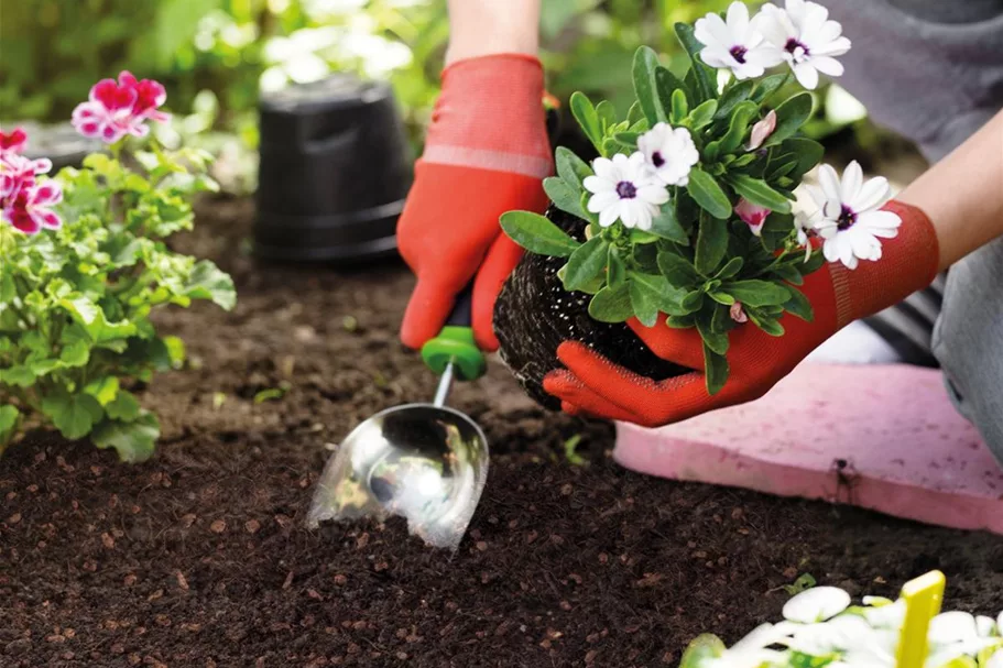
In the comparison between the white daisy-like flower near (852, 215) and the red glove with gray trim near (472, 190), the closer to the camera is the white daisy-like flower.
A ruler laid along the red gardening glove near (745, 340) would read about 22.7 cm.
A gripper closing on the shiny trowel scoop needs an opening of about 8.5 cm.
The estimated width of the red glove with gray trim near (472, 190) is 8.3 cm.
